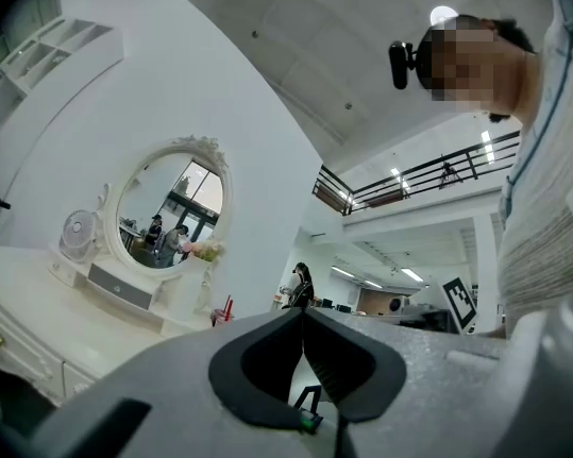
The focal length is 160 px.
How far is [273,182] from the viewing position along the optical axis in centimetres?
92.4

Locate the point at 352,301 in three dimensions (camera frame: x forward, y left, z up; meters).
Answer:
(5.225, -2.355, -2.645)

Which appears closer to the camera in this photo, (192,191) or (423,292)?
(423,292)

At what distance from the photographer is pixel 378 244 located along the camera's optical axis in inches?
145.67

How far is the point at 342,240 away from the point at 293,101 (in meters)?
4.454

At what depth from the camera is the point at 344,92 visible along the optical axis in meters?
3.432

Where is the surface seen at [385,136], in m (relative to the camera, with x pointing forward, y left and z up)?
(3.374, -2.512, 2.432)

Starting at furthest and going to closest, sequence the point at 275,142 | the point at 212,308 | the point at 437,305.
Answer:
the point at 275,142, the point at 212,308, the point at 437,305

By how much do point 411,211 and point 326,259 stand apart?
3.148 m

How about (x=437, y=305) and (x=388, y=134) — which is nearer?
(x=437, y=305)

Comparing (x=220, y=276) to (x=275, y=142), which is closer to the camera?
(x=220, y=276)

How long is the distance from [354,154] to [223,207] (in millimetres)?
4663

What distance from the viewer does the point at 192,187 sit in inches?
28.85

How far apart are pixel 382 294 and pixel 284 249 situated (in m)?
5.933

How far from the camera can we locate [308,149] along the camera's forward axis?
111.7cm

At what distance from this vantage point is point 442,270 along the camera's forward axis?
135.87 inches

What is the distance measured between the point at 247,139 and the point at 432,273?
606.7 centimetres

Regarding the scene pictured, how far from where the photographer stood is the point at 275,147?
0.960 metres

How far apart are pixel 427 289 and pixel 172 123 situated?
1.134m

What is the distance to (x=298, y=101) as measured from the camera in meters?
4.196

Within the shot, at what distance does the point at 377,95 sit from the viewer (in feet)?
10.049

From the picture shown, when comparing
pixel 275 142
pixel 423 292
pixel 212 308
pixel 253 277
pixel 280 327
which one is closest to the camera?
pixel 280 327

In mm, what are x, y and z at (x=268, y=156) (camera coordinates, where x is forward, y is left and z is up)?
(922, 113, 434)
